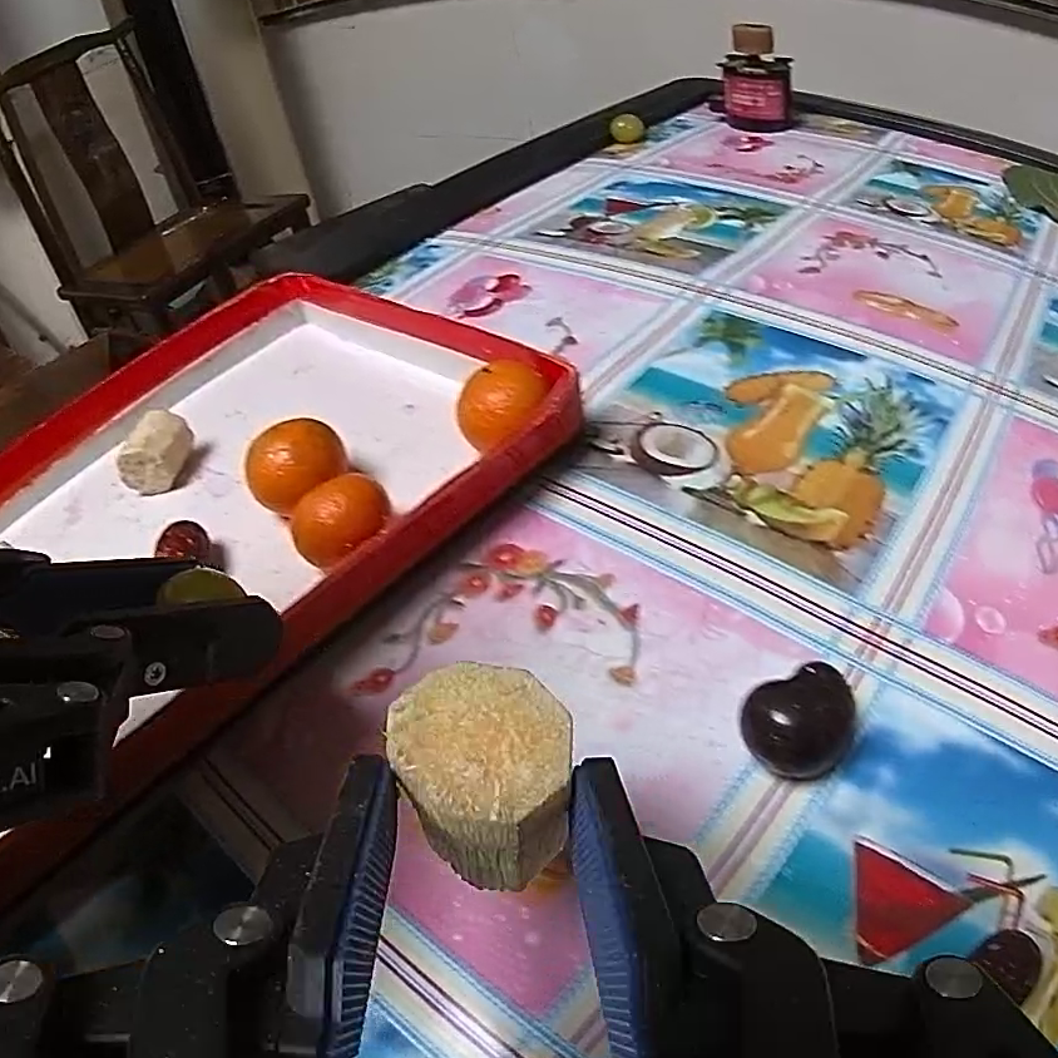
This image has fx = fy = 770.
Weighing the dark plum located at (801, 721) against the pale sugarcane chunk located at (479, 771) for camera distance, the nearer is the pale sugarcane chunk.
A grasp on the pale sugarcane chunk located at (479, 771) requires a jaw opening of about 2.8 centimetres.
